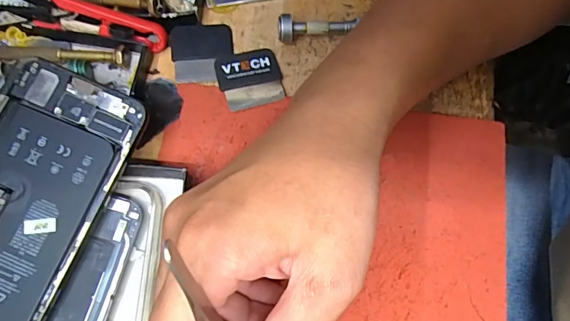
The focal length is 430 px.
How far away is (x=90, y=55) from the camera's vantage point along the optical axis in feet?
0.883

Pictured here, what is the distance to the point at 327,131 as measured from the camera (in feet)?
0.583

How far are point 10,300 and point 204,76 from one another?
0.161 meters

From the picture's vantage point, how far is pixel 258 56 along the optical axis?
0.276 metres

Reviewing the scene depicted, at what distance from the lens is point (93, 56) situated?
0.269 m

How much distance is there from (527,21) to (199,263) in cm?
22.1

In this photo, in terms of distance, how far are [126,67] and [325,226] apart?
18.3 cm

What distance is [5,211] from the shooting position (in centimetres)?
21.3

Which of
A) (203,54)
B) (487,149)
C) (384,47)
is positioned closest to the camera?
(384,47)

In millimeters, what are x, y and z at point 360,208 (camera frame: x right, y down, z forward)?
(30, 19, 169)

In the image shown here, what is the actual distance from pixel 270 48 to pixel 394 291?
169 millimetres

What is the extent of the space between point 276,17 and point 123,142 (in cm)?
13.4

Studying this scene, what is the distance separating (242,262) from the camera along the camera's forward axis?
153mm

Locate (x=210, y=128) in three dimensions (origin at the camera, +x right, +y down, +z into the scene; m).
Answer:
(-0.046, -0.019, 0.261)

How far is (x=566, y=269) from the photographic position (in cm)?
31.3

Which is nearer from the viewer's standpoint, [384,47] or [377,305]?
[384,47]

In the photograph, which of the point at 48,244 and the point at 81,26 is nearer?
the point at 48,244

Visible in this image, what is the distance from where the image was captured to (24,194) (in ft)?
0.704

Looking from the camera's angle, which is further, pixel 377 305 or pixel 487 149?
pixel 487 149

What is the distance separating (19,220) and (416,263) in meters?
0.207

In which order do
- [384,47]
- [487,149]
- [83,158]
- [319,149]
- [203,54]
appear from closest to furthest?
[319,149], [384,47], [83,158], [487,149], [203,54]

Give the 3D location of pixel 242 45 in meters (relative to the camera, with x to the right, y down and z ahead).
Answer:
(-0.028, -0.077, 0.285)

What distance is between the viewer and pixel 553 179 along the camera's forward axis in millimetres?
405
